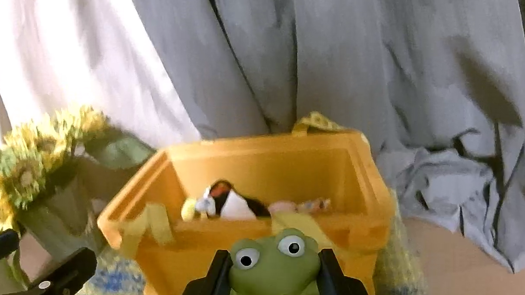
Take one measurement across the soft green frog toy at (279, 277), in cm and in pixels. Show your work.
Real span ≈ 3.6 cm
Edge pixels: (231, 285), (318, 271)
Span in pixels = √((318 − 231)² + (285 − 271)²) = 88 px
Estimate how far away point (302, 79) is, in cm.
32.4
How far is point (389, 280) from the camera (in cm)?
30.4
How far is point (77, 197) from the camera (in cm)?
32.1
